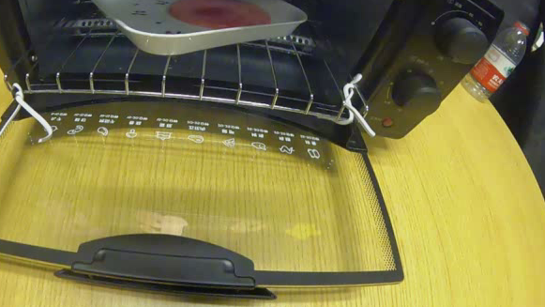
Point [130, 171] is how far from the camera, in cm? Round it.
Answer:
Around 17 cm.
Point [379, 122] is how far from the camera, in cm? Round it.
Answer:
Around 24 cm.
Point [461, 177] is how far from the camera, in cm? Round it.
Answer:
Around 29 cm.
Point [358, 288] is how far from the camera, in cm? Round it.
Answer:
Around 16 cm.
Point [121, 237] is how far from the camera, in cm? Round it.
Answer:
Around 12 cm.
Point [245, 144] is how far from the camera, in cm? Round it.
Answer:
Around 21 cm.
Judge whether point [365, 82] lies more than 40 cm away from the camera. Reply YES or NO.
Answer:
NO.
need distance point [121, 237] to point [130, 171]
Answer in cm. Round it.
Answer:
Around 6 cm.
